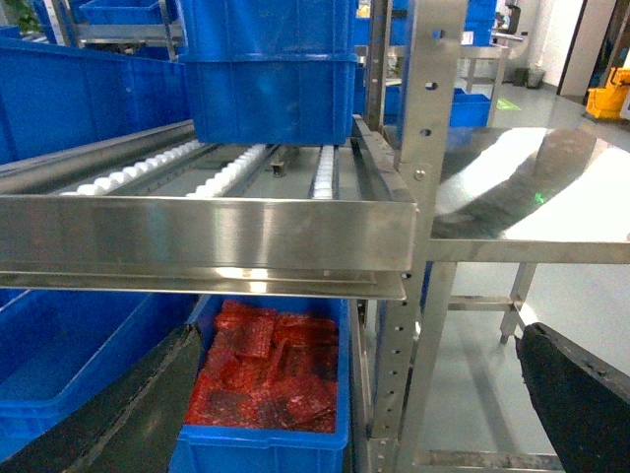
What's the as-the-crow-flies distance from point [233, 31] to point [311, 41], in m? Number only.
0.148
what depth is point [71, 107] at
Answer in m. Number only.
0.648
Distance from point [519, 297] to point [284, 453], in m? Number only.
1.062
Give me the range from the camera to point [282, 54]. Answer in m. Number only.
0.742
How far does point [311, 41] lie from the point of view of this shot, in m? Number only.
0.733
